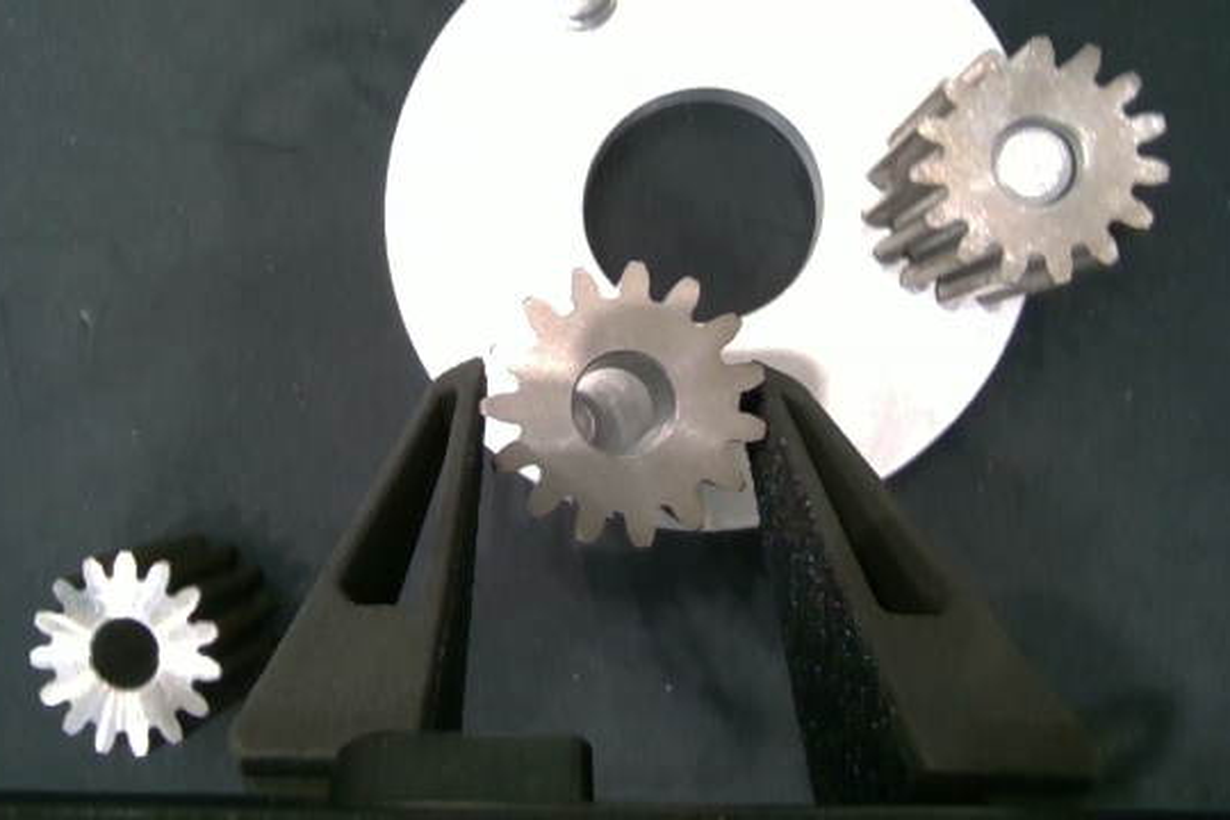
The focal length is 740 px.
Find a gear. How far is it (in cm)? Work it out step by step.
Location: (1014, 167)
Edge pixels: (979, 60), (1051, 286)
Size in the image = √((1051 - 979)² + (286 - 60)²) = 237 px
True size ≈ 4.1 cm
Distance = focal length × true size / size in the image = 740 × 4.1 / 237 = 12.8 cm
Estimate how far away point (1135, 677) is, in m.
0.160
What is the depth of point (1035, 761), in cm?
6.4
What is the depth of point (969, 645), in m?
0.074
